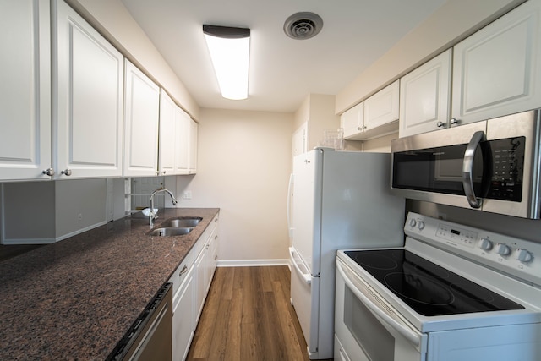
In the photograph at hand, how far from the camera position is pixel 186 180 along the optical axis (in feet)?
10.3

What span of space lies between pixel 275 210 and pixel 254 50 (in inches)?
88.0

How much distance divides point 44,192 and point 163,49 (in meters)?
1.31

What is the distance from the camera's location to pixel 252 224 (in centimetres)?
324

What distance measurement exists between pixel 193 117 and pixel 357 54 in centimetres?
210

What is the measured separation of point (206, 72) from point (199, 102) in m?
1.00

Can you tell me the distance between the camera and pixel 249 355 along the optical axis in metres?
1.64

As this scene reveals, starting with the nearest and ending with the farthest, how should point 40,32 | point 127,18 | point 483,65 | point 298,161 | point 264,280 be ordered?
point 40,32 → point 483,65 → point 127,18 → point 298,161 → point 264,280

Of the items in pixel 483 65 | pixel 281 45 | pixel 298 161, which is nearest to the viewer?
pixel 483 65

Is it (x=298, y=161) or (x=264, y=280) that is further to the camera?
(x=264, y=280)

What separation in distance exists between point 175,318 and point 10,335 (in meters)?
0.74

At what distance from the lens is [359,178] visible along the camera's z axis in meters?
1.58

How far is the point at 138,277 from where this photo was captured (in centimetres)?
100

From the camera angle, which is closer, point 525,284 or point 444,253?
point 525,284

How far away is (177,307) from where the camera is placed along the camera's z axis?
4.18 ft

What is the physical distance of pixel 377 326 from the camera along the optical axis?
41.4 inches

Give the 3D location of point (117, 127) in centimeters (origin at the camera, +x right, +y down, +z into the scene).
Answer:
(-92, -32, 124)

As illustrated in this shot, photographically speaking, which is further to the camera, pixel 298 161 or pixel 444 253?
pixel 298 161

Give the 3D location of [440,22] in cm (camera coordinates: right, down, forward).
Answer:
(97, -90, 116)

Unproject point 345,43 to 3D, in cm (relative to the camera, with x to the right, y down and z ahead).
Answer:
(55, -101, 152)

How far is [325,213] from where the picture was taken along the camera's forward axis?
1.56 metres

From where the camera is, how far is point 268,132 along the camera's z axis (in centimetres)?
324

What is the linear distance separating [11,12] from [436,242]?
7.44 feet
